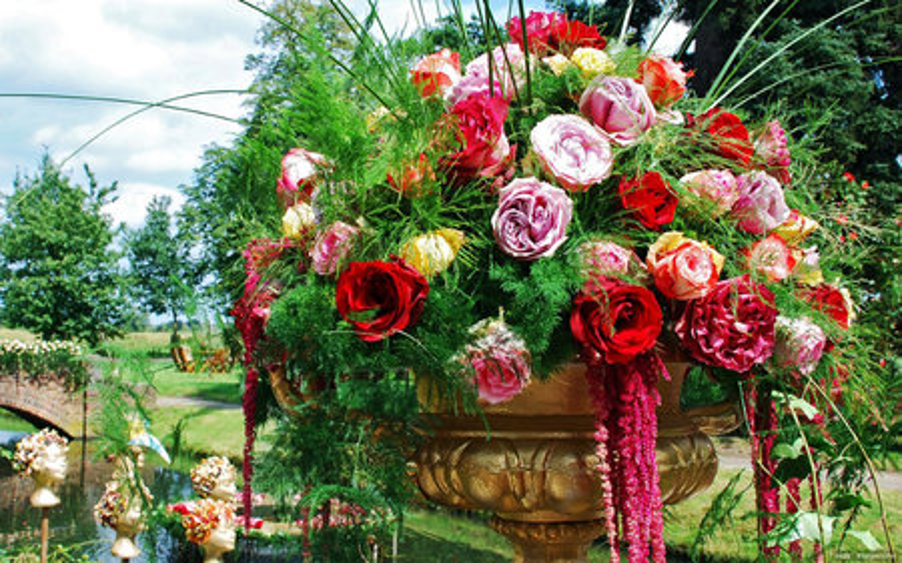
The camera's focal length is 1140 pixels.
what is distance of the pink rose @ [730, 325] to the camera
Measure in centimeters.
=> Seen from the camera, the pink rose @ [730, 325] lies at a depth of 111.2cm.
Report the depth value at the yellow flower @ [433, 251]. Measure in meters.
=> The estimated depth of the yellow flower @ [433, 251] from the camera is 1.104m.
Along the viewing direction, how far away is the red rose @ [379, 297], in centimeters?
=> The distance from the camera to the red rose @ [379, 297] is 107.6cm.
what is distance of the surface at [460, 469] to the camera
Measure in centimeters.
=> Relative to the camera, the surface at [460, 469] sits at a depth of 120.3cm.
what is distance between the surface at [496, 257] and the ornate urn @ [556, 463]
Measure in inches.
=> The distance from the surface at [496, 257] to the ornate urn @ [556, 463] is 8.8in.
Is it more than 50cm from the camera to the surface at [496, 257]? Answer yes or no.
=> yes
